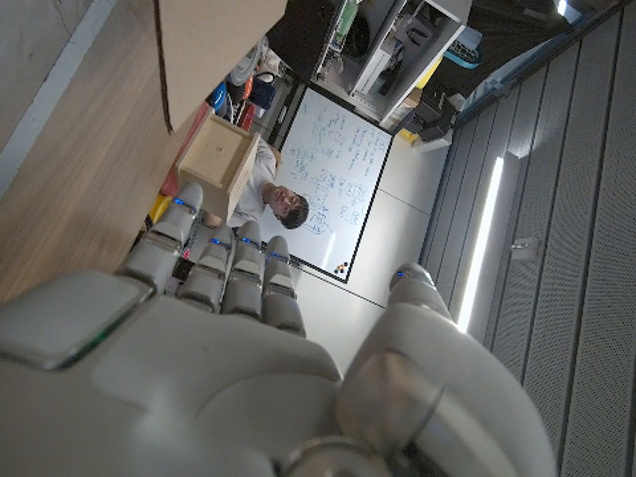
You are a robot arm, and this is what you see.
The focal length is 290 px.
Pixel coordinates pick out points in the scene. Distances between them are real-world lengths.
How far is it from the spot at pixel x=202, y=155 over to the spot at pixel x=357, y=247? Close to 1.73m.
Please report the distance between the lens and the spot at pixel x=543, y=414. 1.31m from the camera.
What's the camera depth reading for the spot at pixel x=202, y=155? Around 0.55m.
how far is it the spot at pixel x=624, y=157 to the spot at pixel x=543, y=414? Roughly 1.14m in a straight line.
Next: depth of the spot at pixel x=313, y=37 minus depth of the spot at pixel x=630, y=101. -0.62m, approximately.
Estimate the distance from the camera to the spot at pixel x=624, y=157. I'd say 1.43m.
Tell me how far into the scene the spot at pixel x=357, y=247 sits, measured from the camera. 2.19m, roughly.
